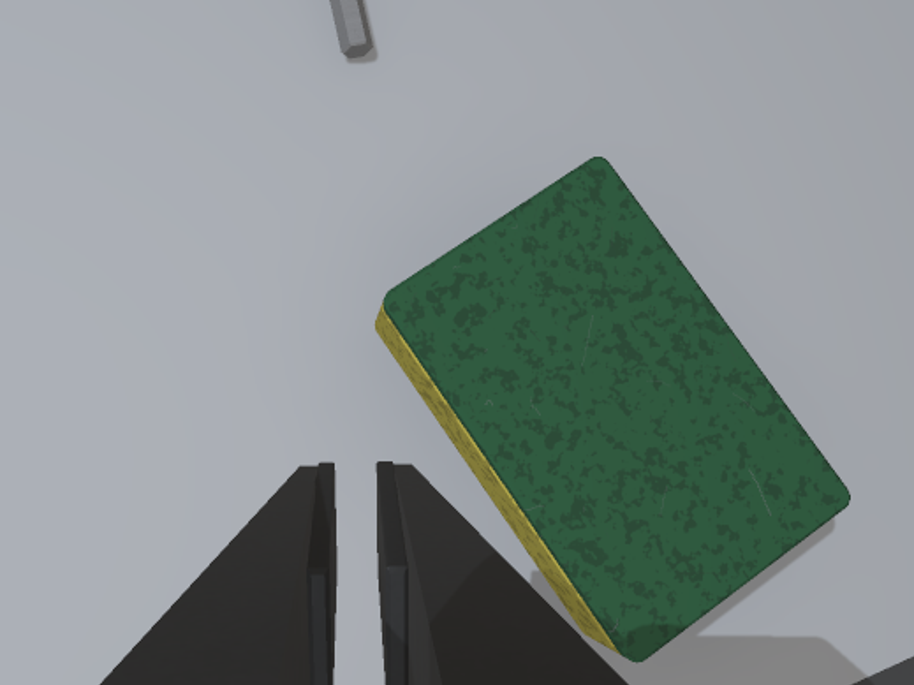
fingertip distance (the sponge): 3.8 inches
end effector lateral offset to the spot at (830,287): 5.4 inches to the right
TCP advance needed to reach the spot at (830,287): 4.9 inches
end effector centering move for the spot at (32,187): 3.5 inches to the left / 1.7 inches up
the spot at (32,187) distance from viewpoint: 9.0 inches
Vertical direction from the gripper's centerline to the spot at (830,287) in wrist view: up
